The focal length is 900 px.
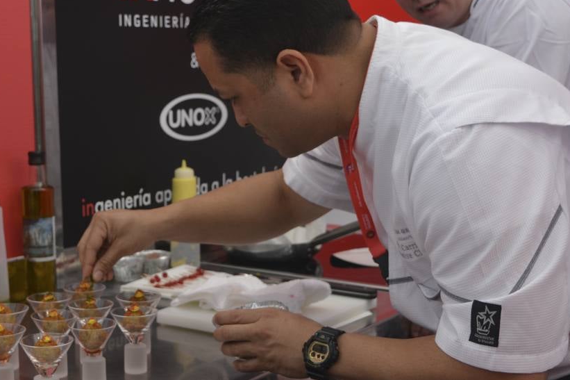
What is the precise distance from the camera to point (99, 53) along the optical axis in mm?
2321

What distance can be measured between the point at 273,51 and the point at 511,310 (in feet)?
1.72

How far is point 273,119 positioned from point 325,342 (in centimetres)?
37

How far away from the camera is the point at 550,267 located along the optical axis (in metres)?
1.26

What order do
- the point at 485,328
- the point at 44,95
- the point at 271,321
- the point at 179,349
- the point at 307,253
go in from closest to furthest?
the point at 485,328, the point at 271,321, the point at 179,349, the point at 44,95, the point at 307,253

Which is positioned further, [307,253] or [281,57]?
[307,253]

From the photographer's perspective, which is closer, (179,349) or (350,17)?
(350,17)

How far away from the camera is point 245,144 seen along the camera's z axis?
9.76 feet

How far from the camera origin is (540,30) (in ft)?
9.30

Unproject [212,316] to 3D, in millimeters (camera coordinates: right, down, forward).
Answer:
(-156, 270, 1920)

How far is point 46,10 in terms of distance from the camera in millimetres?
2148

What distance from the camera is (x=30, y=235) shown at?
2047 mm

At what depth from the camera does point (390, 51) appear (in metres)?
1.46

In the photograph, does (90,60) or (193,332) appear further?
(90,60)

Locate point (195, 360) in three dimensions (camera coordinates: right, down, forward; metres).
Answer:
(-0.17, 0.33, 1.74)

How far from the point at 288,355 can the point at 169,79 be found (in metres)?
1.29

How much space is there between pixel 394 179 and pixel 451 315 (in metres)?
0.23

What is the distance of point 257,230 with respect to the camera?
2058 mm

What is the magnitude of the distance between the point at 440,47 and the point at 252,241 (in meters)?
0.78

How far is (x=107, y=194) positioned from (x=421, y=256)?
111cm

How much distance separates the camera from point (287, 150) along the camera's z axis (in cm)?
154

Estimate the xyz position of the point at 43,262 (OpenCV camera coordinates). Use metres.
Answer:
(-0.56, 0.17, 2.05)

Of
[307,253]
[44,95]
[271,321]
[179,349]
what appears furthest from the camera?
[307,253]
